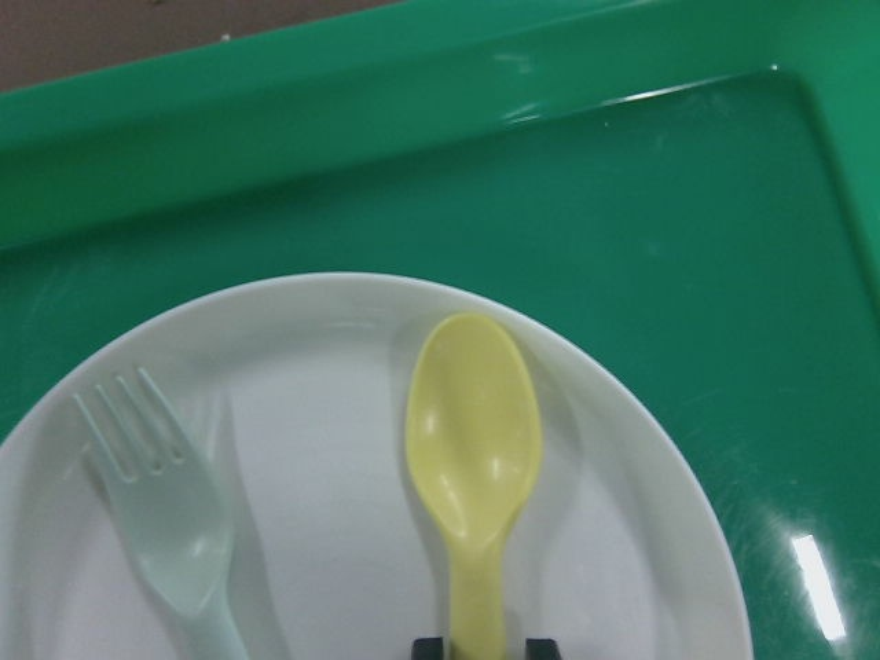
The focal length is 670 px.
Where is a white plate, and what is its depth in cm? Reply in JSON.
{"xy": [316, 411], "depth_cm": 17.3}
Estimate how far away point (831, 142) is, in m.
0.192
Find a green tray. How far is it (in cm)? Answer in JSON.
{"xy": [660, 206], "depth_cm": 18.9}
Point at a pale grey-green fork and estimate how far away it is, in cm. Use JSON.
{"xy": [165, 523], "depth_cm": 16.4}
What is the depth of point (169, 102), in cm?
15.1
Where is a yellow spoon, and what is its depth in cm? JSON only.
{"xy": [475, 440], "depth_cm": 16.7}
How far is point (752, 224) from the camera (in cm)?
19.0
